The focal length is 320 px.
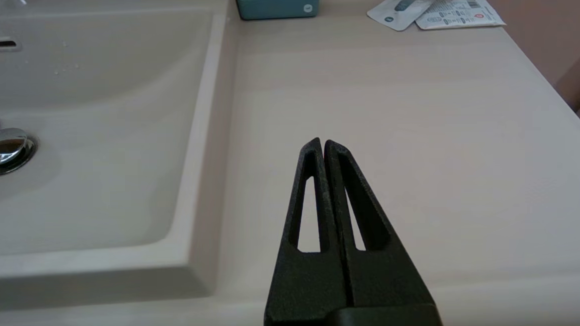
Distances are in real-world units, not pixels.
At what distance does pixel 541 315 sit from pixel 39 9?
60.3 cm

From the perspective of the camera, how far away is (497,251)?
0.25 meters

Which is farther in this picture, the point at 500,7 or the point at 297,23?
the point at 500,7

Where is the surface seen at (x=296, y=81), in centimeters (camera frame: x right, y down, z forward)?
(0.9, -9.9, 39.1)

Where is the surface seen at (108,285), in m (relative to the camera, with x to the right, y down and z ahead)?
(-0.124, 0.084, 0.223)

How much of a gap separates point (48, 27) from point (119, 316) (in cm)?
37.0

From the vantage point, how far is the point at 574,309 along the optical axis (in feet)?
0.72

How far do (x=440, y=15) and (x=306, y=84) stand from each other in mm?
238

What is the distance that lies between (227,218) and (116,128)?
24.2 cm

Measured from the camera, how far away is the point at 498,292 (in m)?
0.23

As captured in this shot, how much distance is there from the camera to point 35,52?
0.42 m

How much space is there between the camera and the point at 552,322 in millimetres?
216

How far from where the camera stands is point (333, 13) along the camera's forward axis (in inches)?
18.89

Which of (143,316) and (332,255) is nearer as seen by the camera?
(332,255)

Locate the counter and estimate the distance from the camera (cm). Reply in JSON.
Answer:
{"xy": [405, 93], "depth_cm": 36.6}

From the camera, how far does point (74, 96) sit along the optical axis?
45.5 cm

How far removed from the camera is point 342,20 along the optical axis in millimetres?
467

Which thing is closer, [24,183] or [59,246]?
[59,246]
